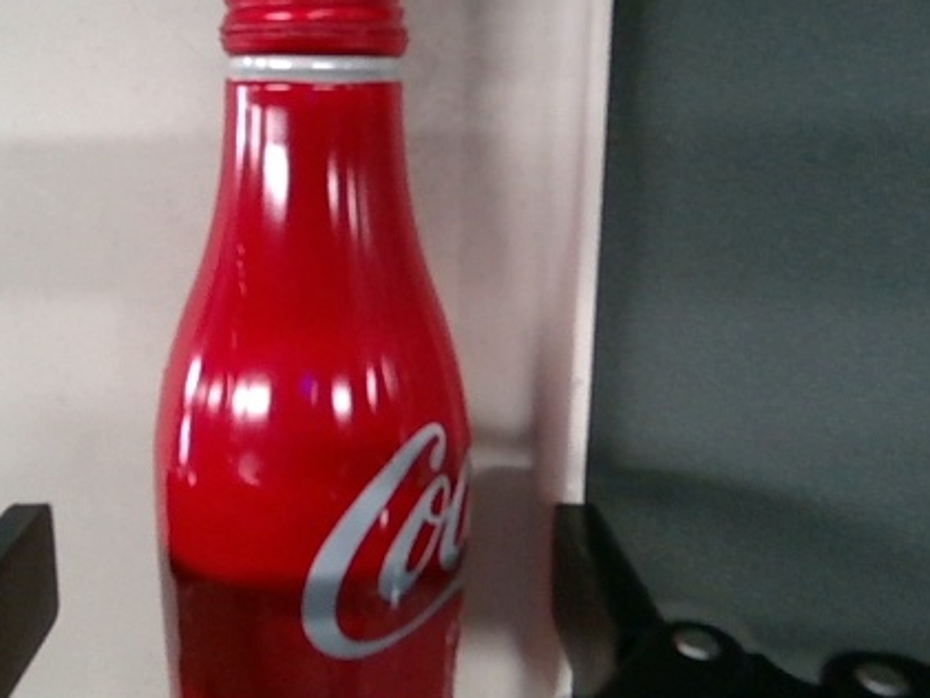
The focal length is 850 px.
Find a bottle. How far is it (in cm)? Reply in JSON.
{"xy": [310, 425], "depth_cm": 12.4}
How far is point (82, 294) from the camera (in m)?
0.18
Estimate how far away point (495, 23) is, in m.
0.16
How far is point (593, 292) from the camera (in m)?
0.16
